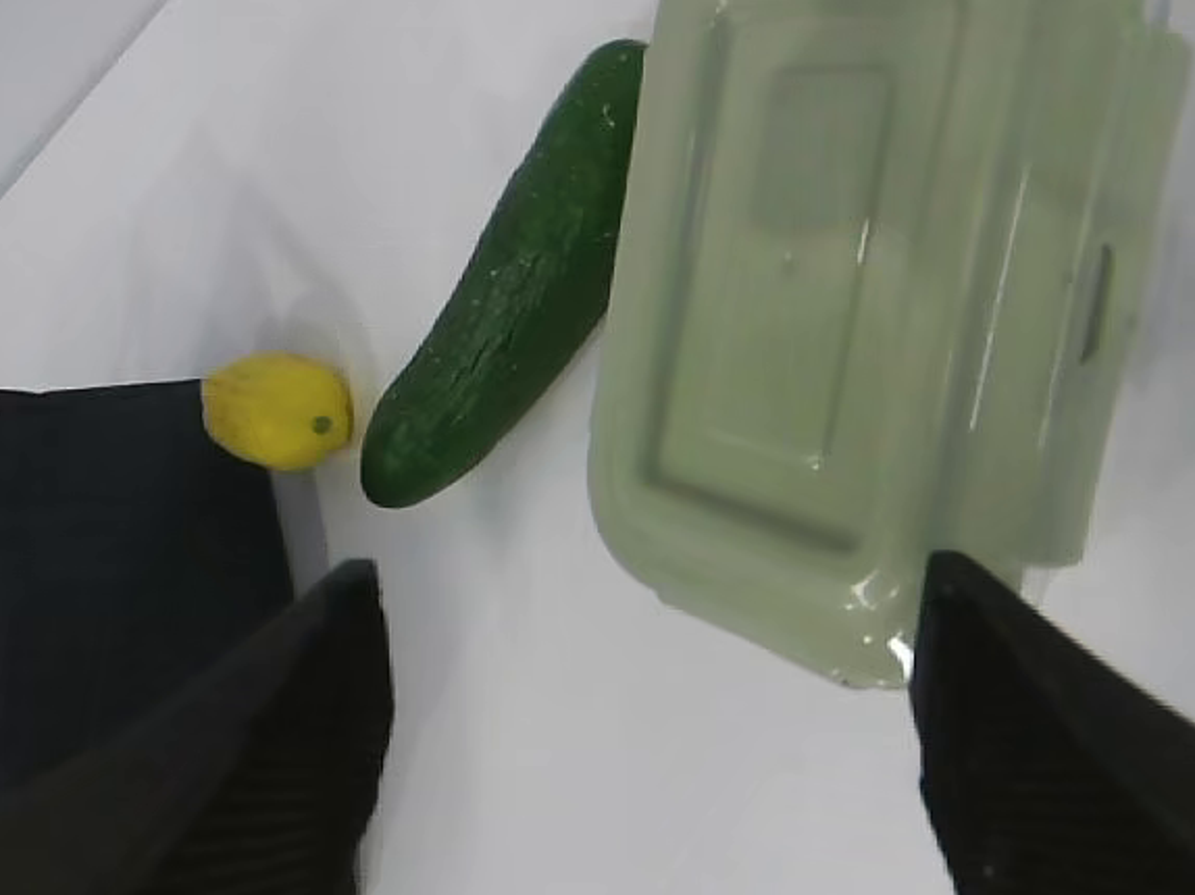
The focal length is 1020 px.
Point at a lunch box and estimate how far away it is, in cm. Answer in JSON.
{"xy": [877, 286], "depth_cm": 17.6}
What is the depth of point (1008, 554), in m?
0.167
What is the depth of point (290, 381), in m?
0.394
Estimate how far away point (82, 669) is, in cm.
35.5
